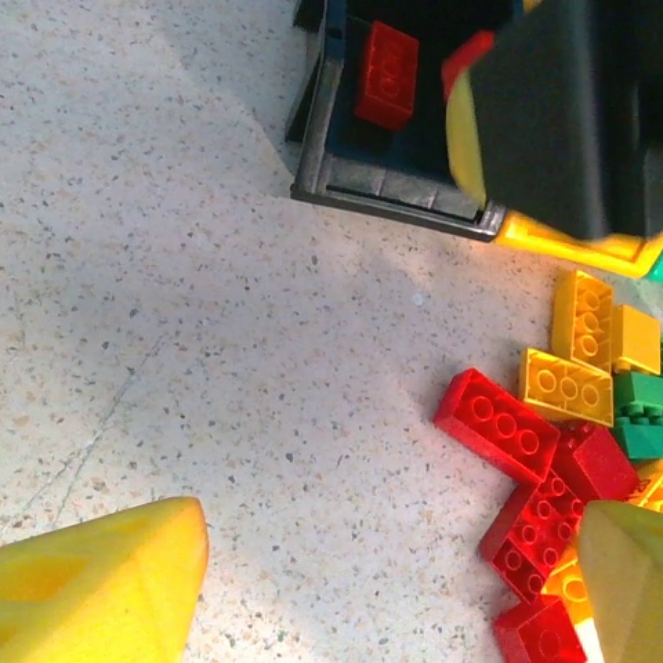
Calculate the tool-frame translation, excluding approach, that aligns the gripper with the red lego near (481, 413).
Move 47 millimeters to the right and 95 millimeters down.
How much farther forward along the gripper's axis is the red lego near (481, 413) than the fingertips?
Roughly 166 millimeters ahead of the tips.
